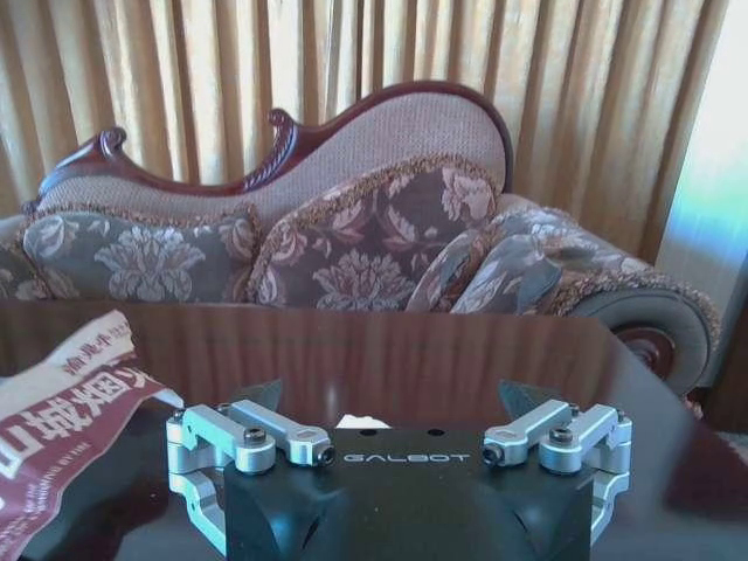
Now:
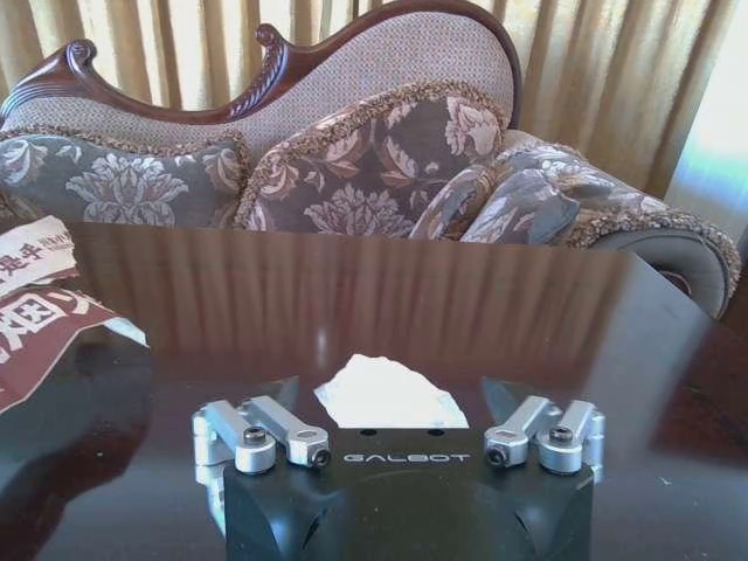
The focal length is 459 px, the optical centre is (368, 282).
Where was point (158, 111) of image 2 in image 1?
[179, 186]
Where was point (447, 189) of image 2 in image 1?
[444, 254]
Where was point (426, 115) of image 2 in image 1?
[423, 185]
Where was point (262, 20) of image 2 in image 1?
[274, 105]
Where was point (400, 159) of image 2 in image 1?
[401, 225]
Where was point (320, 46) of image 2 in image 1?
[326, 125]
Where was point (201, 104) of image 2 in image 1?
[218, 178]
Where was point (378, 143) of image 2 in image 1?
[380, 211]
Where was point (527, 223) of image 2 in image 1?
[516, 286]
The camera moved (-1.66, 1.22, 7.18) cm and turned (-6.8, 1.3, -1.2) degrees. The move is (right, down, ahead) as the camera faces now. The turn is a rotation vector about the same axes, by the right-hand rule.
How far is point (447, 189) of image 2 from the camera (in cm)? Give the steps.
In image 1: (444, 254)
Lens distortion: small
With the camera's turn undone = (444, 254) rotated by (6.8, -1.3, 1.2) degrees = (435, 200)
Disparity in x = 435 - 447 = -12 px
Pixels from centre = 435 - 368 = 67 px
Depth = (focal length * move right - pixels from centre * move ahead) / disparity = (459 * (-1.66) - 67 * 7.18) / (-12) = (-761.94 - 481.06) / (-12) = -1243 / (-12) = 103.6 cm
